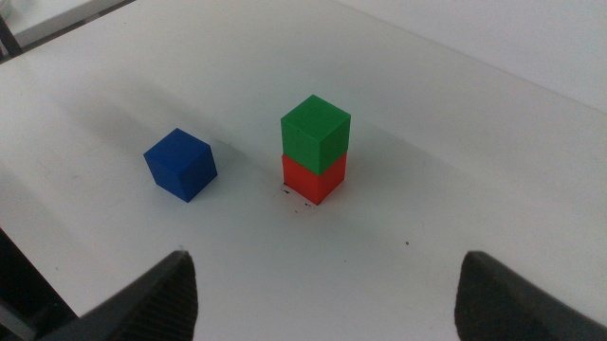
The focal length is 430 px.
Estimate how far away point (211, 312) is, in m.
0.392
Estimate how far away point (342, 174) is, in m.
0.482
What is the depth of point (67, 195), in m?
0.478
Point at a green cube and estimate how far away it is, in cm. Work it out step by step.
Pixel: (315, 126)
Edge pixels: (296, 162), (332, 105)
Apparent size = √((332 - 296)² + (162 - 105)²) = 67 px
True size ≈ 6.8 cm
Distance = focal length · true size / apparent size = 430 · 6.8 / 67 = 43.6 cm
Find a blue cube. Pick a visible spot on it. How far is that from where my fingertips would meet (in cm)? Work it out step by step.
Where the fingertips would meet: at (323, 288), depth ≈ 11.9 cm
Blue cube: at (180, 160), depth ≈ 44.9 cm
Ahead = object depth - fingertip depth = 44.9 - 11.9 = 33.0 cm
Right of the fingertips ≈ -12.9 cm
Down from the fingertips ≈ -4.5 cm
Straight-line distance = √(ahead² + right² + down²) = √(33.0² + (-12.9)² + (-4.5)²) = 35.7 cm
